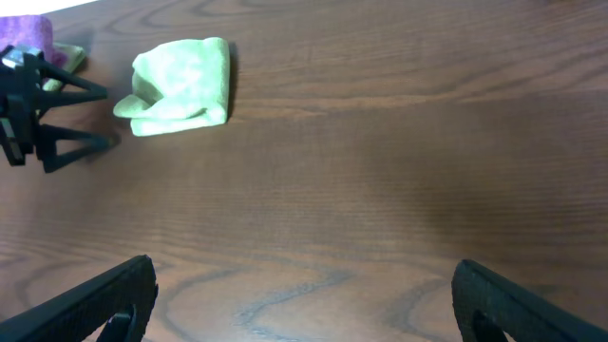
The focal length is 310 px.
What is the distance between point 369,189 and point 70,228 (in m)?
0.381

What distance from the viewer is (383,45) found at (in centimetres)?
38.3

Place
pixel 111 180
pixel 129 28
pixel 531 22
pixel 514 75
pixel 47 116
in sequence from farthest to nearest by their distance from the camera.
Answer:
pixel 129 28 > pixel 47 116 > pixel 111 180 > pixel 531 22 > pixel 514 75

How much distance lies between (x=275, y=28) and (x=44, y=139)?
337 mm

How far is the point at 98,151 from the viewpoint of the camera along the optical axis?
443 mm

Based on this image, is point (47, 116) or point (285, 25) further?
point (47, 116)

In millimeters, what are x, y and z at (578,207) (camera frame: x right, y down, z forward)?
(230, 32, 254)

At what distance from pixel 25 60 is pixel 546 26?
0.550 meters

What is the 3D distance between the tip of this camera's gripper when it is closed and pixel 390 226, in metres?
0.212

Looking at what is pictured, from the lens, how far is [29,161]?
1.560 feet

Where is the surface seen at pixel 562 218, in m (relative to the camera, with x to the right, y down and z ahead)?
(0.218, 0.040, 0.254)

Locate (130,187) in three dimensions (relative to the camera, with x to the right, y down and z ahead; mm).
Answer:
(-220, 23, 396)

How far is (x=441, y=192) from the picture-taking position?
28.9 cm

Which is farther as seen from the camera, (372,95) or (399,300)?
(372,95)

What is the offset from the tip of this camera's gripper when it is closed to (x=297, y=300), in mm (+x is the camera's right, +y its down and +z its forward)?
(-3, 86, 188)

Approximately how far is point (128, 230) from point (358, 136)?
0.963 feet

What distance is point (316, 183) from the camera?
328 millimetres

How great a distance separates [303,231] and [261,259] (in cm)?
5.1

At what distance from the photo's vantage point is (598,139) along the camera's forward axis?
0.891 ft

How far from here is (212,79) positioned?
1.314 feet

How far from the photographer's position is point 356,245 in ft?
0.951

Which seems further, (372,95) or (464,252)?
(372,95)

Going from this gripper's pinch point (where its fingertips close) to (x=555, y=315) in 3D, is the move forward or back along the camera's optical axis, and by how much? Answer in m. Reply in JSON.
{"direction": "back", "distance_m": 0.033}

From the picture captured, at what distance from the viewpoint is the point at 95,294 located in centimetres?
6.9

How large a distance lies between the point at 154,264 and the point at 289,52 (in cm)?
31.4

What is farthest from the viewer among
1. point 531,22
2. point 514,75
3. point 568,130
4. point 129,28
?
point 129,28

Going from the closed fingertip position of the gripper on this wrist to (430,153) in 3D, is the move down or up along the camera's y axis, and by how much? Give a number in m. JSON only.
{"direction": "up", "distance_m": 0.051}
